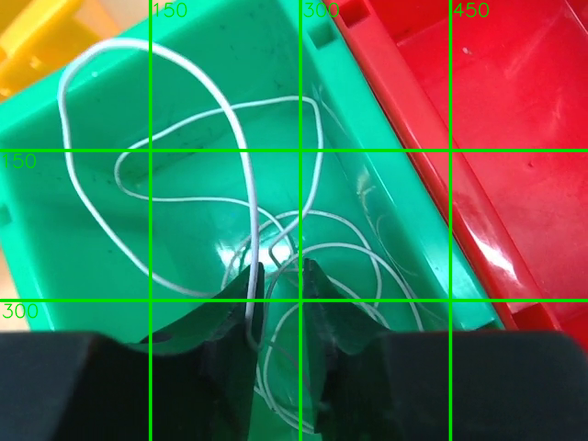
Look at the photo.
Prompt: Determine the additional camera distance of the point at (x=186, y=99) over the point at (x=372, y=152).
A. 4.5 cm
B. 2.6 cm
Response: A. 4.5 cm

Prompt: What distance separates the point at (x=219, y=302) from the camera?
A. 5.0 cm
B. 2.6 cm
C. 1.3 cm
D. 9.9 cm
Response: D. 9.9 cm

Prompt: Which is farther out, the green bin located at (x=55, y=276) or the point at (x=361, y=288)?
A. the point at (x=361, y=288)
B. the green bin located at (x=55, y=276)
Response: A. the point at (x=361, y=288)

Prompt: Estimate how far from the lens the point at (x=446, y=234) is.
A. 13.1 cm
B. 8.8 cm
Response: B. 8.8 cm

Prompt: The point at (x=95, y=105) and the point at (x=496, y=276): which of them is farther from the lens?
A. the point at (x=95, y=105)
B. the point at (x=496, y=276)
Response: A. the point at (x=95, y=105)

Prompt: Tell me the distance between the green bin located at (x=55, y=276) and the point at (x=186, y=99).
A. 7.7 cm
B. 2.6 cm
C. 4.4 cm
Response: A. 7.7 cm

